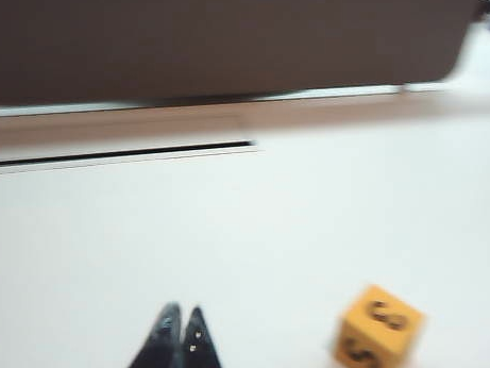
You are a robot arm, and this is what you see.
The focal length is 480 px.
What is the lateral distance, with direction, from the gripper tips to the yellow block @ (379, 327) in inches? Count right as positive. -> 4.8
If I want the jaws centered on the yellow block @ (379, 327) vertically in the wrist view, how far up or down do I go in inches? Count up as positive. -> -9.4
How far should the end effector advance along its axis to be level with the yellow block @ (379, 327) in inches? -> 7.7
